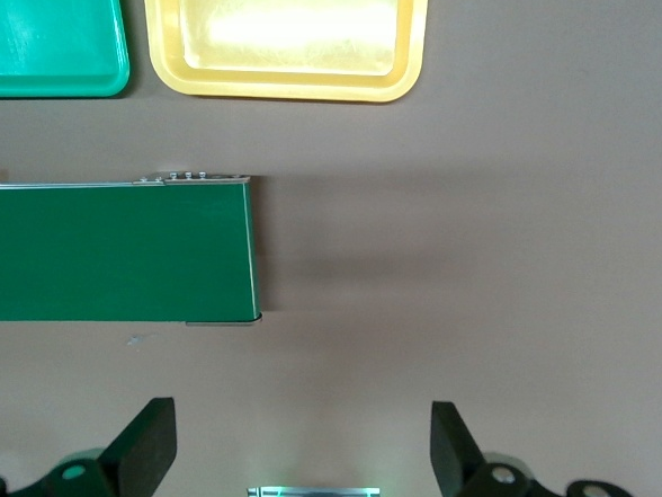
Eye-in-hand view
1. What's the camera depth reading for the yellow tray near <287, 37>? Round it. Reply in plain English.
Somewhere near 44 cm.
2. What distance is point <355, 83> from the camera at? Round it. Reply in plain English.
Roughly 44 cm from the viewpoint.
3. How far are point <196, 148> and the yellow tray near <287, 37> from each other? Round it. Reply in plain English.
Around 15 cm, point to point.
4. Point <464, 464> or point <615, 255>, farther from camera? Reply in plain English.
Point <615, 255> is the farther one.
5. Report the depth value at the green tray near <41, 37>. Round it. Reply in plain English.
Roughly 45 cm from the viewpoint.
6. Is point <324, 204> in excess of 23 cm from the lens? Answer yes or no.
Yes
7. distance from camera to point <196, 148>? Round it. Reply in plain English.
About 48 cm from the camera.
